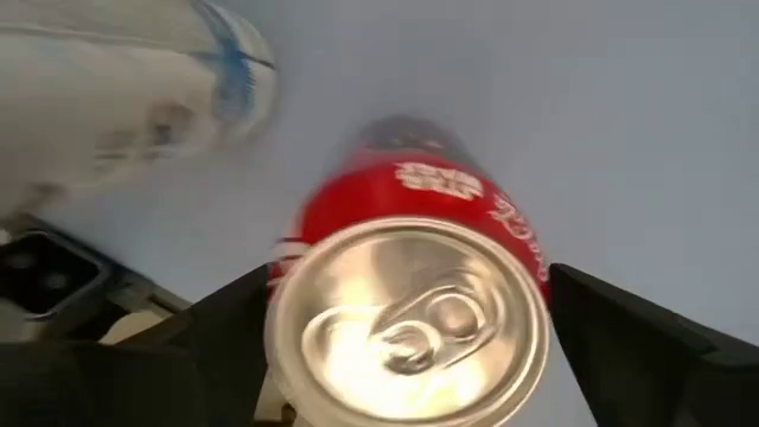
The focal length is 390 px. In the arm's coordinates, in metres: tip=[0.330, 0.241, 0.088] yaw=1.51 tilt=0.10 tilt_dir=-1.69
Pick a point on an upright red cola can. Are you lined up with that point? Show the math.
Upright red cola can: at (409, 320)
Going straight down, the gripper lands at: (420, 281)
Offset right in the picture ≈ -0.002 m
Offset up in the picture ≈ 0.011 m (measured in the arm's xy plane; from this camera angle, the point appears below the landing spot)
Picture right, in the arm's axes = (cos(yaw), sin(yaw)) = (cos(1.51), sin(1.51)) = (0.061, 0.998)
Picture up, in the arm's axes = (-sin(yaw), cos(yaw)) = (-0.998, 0.061)
Move = offset right × picture right + offset up × picture up = -0.002 × (0.061, 0.998) + 0.011 × (-0.998, 0.061) = (-0.011, -0.001) m
Goal = tip + move = (0.330, 0.241) + (-0.011, -0.001) = (0.319, 0.240) m
Length of the move = √((-0.011)² + (-0.001)²) = 0.011 m
Lined up (within 0.02 m)? 0.011 < 0.02, so yes
